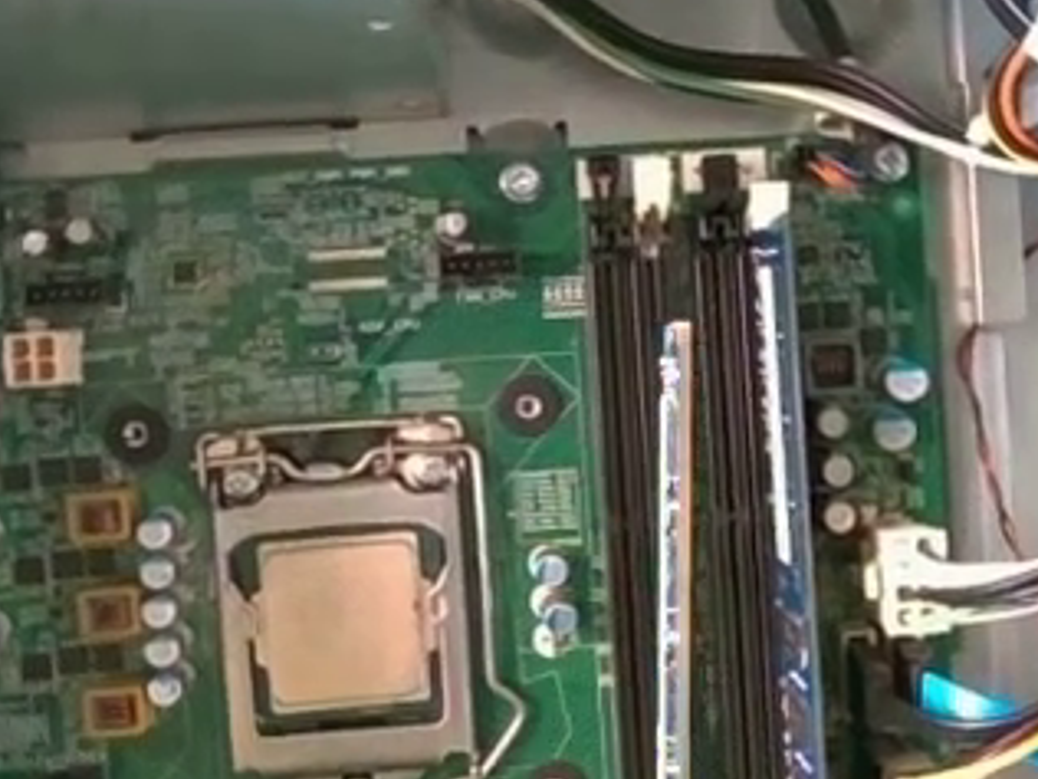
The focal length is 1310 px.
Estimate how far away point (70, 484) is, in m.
0.249
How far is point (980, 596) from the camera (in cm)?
22.3
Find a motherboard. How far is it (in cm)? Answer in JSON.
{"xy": [159, 524], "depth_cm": 24.3}
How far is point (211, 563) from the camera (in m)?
0.248
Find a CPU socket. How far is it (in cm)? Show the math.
Position in the image: (349, 524)
Opposite edges: (336, 427), (361, 777)
Size in the image = sqrt((361 - 336)^2 + (777 - 427)^2) = 351 px
Real size ≈ 6.7 cm
Depth = focal length * real size / size in the image = 1310 * 6.7 / 351 = 25.0 cm
